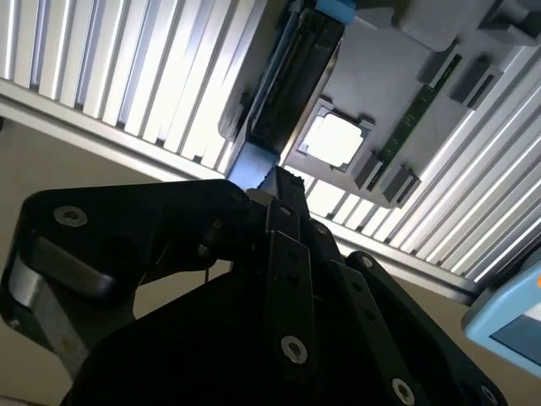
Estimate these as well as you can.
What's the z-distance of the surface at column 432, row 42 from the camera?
16.1 cm
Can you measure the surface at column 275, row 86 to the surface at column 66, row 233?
12.1 cm
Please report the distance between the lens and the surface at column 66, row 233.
6.7 cm
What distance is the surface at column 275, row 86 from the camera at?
16.1 cm
